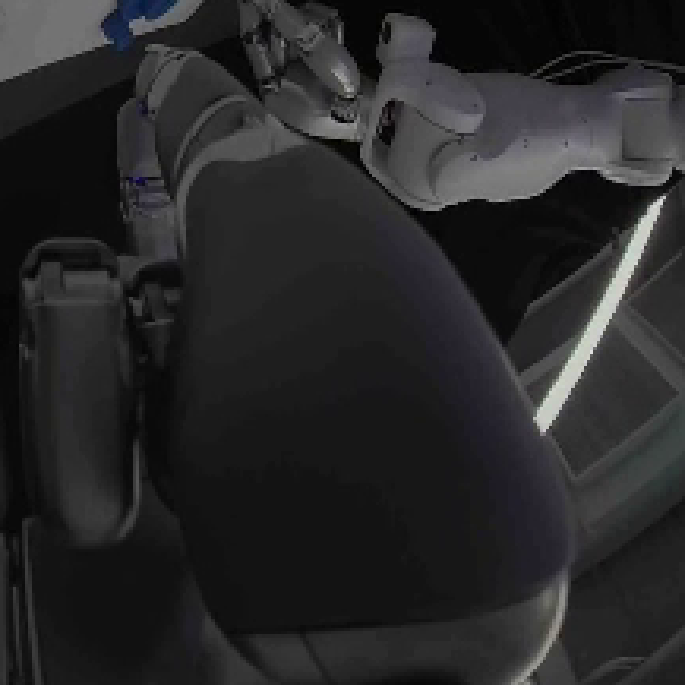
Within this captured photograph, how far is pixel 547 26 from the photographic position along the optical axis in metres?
1.09

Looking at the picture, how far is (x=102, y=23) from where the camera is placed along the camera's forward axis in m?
0.23

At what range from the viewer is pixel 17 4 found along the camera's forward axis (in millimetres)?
138

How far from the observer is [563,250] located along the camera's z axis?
1.36 m

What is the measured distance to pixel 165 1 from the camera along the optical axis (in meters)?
0.24

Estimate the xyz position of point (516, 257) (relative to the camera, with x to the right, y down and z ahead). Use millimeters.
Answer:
(558, -193, 1314)

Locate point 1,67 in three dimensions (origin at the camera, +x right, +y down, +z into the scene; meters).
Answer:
(-0.205, -0.126, 0.174)

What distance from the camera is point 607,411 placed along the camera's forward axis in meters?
2.23

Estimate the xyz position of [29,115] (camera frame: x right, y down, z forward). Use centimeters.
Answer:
(-27.5, -15.3, 28.1)

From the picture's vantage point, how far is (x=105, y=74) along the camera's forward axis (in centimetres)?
35.0

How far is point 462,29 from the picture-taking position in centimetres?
99.4

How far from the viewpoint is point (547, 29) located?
1.09 m
